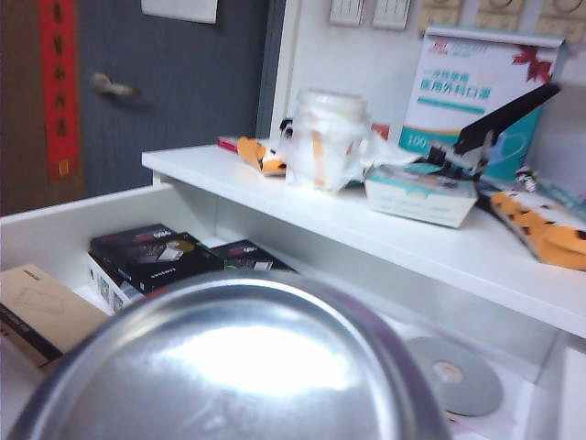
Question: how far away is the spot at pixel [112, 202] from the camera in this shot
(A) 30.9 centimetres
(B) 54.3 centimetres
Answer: (B)

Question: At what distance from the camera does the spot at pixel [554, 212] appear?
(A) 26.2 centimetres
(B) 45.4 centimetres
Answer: (B)

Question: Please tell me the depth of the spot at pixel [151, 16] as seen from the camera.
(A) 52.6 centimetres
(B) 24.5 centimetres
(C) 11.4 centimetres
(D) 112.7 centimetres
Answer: (D)

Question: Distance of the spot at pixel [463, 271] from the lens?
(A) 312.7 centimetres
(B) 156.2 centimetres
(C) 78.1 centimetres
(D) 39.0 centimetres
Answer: (D)

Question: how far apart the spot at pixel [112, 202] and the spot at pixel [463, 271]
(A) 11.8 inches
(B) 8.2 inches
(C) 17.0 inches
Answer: (C)

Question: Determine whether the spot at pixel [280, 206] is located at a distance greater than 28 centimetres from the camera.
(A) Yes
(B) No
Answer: (A)

